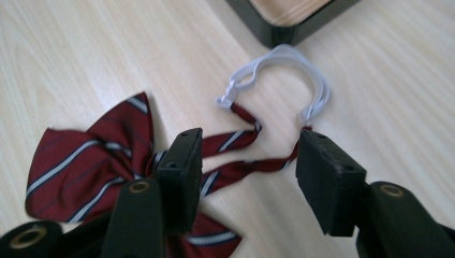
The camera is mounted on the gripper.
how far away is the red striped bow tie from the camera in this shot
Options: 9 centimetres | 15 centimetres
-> 15 centimetres
